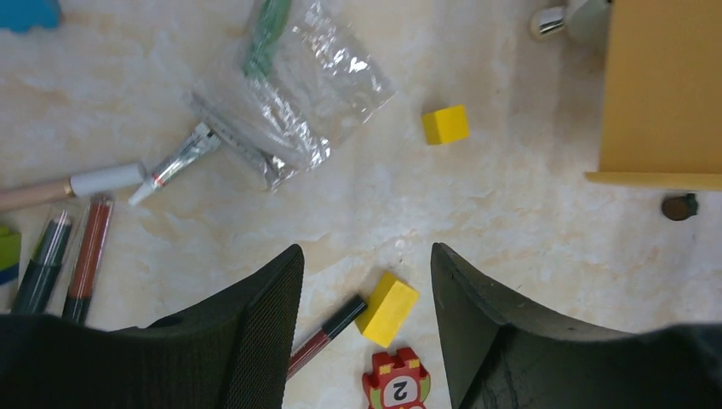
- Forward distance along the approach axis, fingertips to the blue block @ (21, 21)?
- 135 millimetres
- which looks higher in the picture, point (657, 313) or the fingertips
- the fingertips
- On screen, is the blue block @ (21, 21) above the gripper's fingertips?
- yes
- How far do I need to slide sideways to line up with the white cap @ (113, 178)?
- 162 millimetres to the left
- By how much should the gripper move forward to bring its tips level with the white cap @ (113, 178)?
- 81 millimetres
